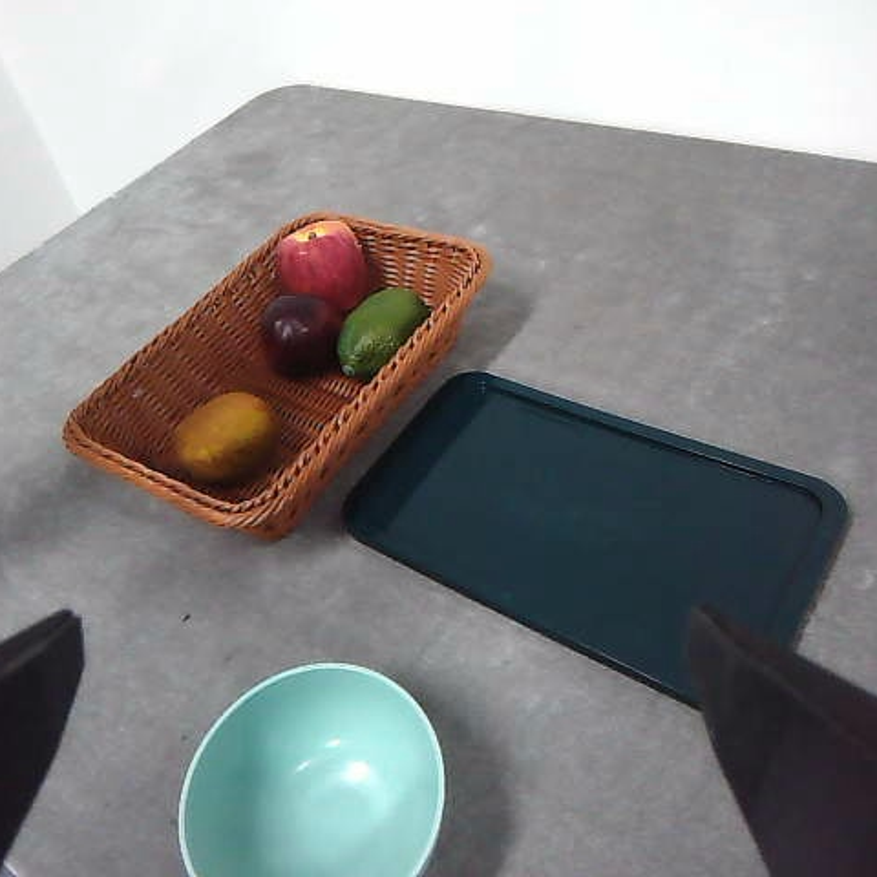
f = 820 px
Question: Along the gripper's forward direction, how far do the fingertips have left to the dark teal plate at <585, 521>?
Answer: Approximately 13 in.

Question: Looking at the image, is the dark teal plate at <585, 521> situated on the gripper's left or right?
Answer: Right.

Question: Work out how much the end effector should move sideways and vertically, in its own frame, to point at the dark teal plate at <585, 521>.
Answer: 5 in right, then 6 in down.

